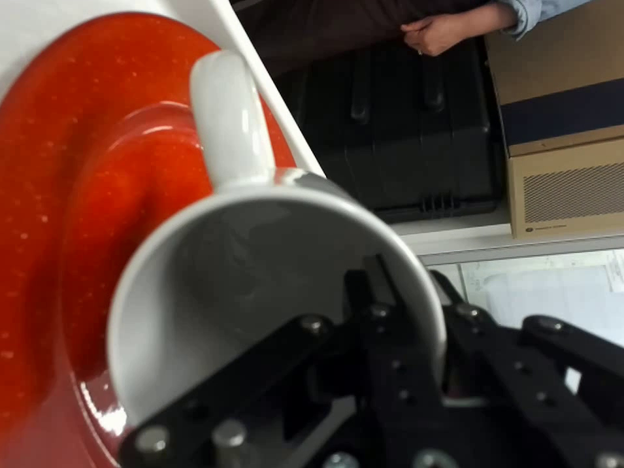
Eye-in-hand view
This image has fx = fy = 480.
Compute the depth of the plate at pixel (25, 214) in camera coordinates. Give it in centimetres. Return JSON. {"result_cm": 13.1}
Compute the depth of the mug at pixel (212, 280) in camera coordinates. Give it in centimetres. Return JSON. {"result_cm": 18.9}
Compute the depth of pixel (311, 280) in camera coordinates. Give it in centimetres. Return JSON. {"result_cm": 19.6}
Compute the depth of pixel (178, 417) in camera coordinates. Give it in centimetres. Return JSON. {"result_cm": 8.8}
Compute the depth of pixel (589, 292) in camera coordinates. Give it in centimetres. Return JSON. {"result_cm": 375.5}
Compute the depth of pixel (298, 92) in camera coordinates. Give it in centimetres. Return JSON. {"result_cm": 150.4}
